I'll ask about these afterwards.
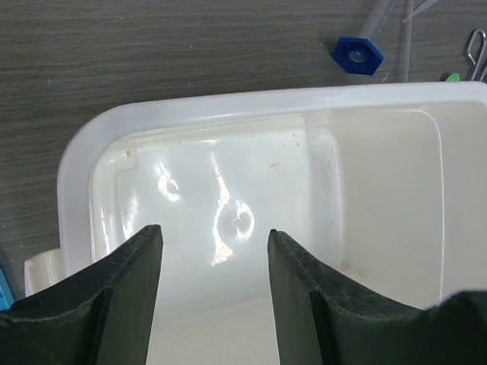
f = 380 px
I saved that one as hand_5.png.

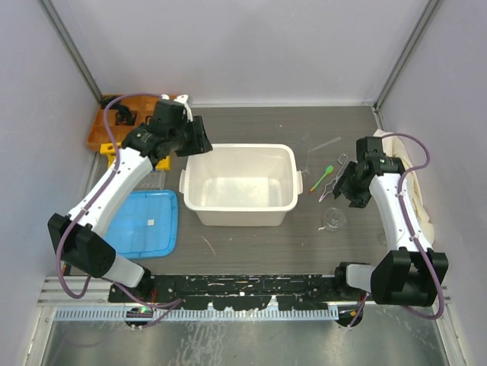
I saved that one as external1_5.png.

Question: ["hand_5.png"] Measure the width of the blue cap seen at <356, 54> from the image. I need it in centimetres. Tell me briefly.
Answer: Just about 5.6 centimetres.

